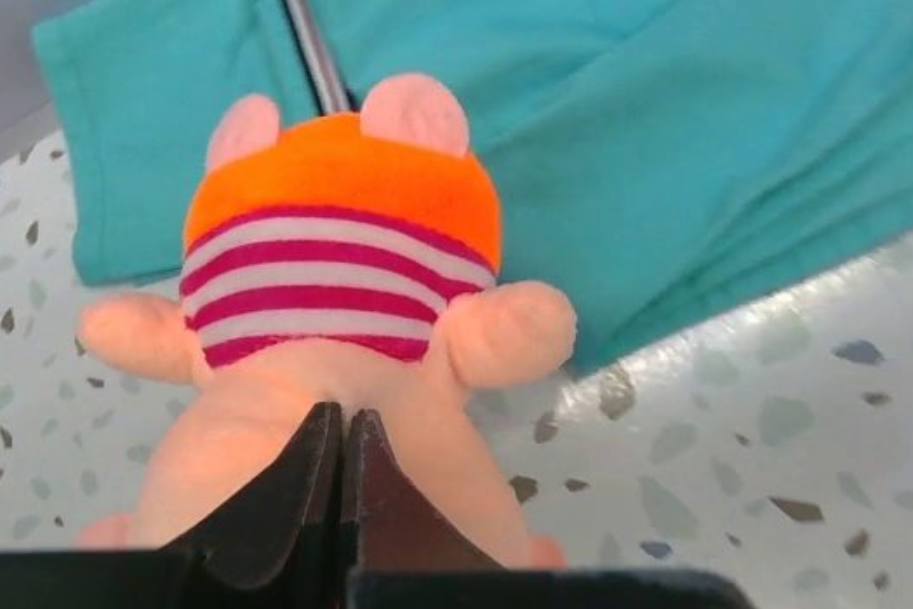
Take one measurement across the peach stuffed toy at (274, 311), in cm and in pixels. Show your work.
Real span: about 12.4 cm
Endpoints: (97, 303), (573, 325)
Apparent span = sqrt((573 - 97)^2 + (325 - 303)^2) = 477 px
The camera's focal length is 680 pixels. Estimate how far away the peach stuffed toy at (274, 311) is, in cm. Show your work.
Depth = focal length * real span / apparent span = 680 * 12.4 / 477 = 17.7 cm
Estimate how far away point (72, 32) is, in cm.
34.5
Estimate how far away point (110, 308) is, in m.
0.180
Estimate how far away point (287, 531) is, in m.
0.080
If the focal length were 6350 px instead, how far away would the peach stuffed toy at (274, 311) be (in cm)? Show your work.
Depth = focal length * real span / apparent span = 6350 * 12.4 / 477 = 165.1 cm
